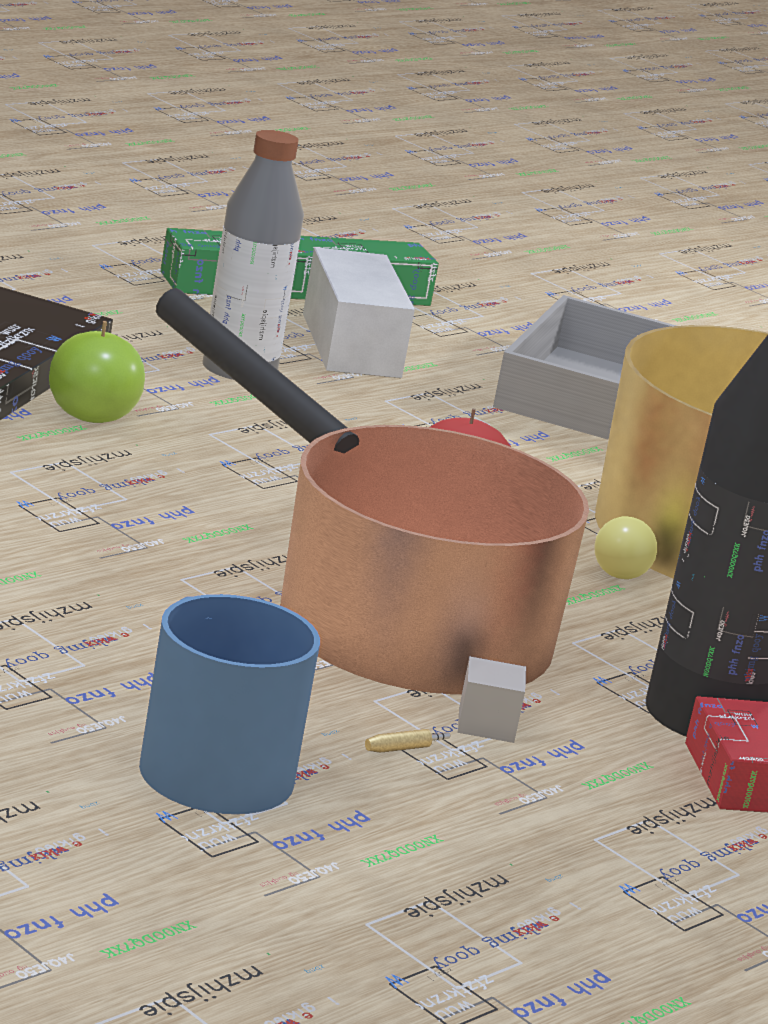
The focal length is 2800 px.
Pixel 680,136 lies at roughly 2.84 m from the camera.
Between the pot @ 397,576 and the bottle @ 260,249, the one that comes first in depth is the pot.
When the mug @ 228,708 and the box @ 358,313 are compared by distance to the camera, the closer is the mug.
Measured in 3D, the distance from the box @ 358,313 to the mug @ 228,708 is 0.67 m.
Between pixel 430,258 and pixel 370,84, the object deeper in the scene is pixel 370,84.
Pixel 597,543 has a depth from the camera of 1.77 m.
